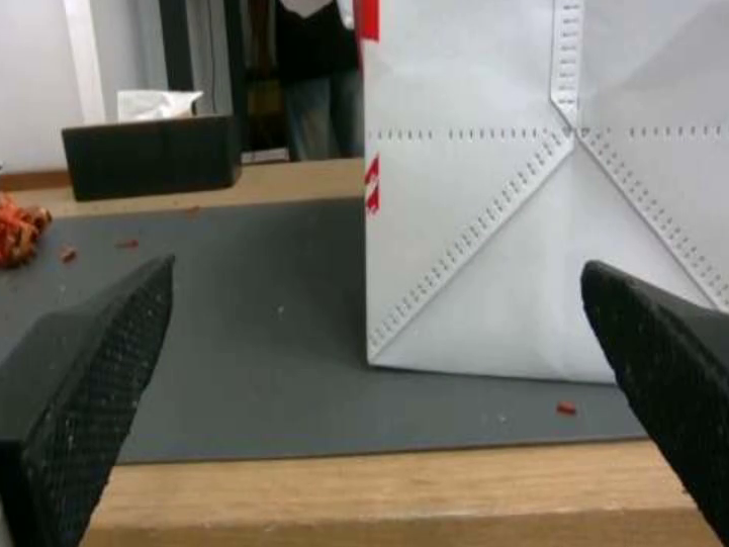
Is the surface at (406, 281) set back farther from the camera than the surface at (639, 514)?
Yes.
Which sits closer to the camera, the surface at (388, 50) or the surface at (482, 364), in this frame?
The surface at (388, 50).
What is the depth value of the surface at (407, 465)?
Approx. 225 millimetres.
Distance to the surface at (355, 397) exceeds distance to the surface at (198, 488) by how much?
Approx. 50 millimetres.
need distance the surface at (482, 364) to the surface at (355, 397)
Approx. 72 millimetres.
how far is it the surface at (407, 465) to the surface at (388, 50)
Approx. 146 millimetres.
